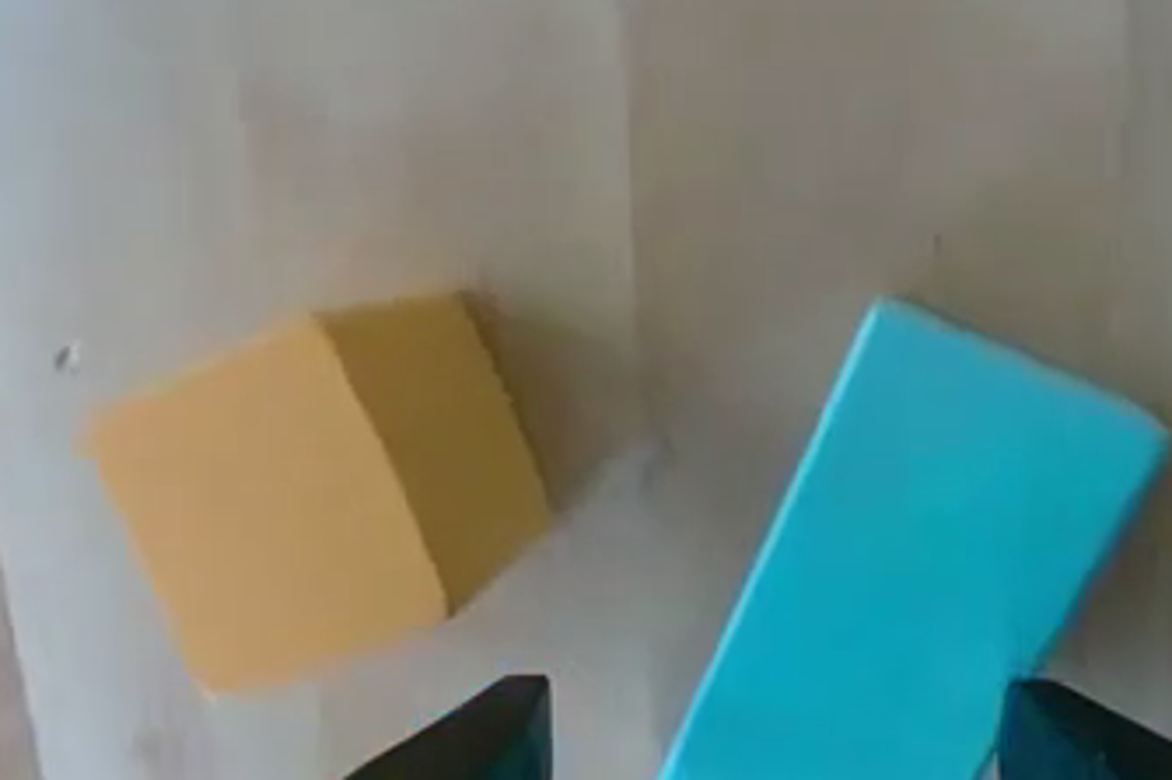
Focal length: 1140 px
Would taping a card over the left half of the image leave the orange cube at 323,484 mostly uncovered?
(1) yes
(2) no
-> 2
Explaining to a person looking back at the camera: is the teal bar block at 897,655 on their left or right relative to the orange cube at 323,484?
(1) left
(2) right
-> 1
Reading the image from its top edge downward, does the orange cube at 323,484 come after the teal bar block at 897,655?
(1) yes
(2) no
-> 2
